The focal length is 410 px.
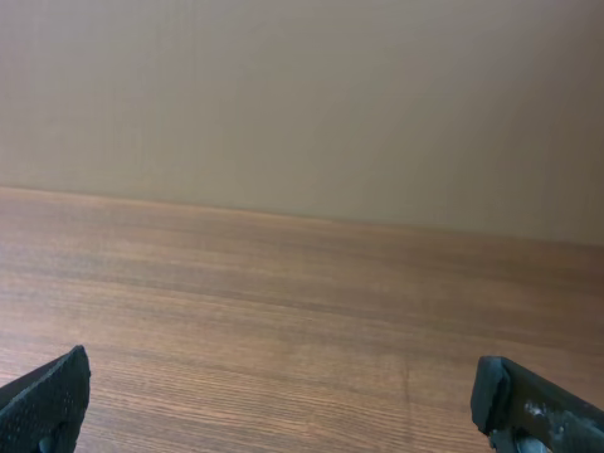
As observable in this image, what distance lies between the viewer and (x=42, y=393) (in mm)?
75

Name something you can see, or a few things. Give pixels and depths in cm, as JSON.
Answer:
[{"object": "table", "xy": [292, 290], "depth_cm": 45.4}, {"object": "plain beige wall", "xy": [292, 101], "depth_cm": 57.4}]

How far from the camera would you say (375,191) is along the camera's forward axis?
0.619m

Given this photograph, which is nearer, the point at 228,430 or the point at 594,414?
the point at 594,414

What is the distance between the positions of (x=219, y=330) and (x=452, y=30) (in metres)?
0.459

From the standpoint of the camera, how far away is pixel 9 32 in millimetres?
568

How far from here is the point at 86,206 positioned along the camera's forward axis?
2.009ft

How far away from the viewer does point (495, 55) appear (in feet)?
1.733

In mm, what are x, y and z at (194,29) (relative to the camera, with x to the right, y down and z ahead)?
(-147, -268, 547)

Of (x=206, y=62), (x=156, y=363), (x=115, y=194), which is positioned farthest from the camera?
(x=115, y=194)

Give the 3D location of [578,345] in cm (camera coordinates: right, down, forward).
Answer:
(26.8, 11.6, 40.3)

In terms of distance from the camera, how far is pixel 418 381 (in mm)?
345

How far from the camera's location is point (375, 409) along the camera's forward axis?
1.036ft

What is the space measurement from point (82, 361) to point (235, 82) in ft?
1.757

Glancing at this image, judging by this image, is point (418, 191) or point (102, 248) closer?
point (102, 248)

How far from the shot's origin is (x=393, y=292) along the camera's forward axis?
0.466 metres

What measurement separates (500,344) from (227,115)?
45.1 centimetres

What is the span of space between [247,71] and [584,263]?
53.1 centimetres
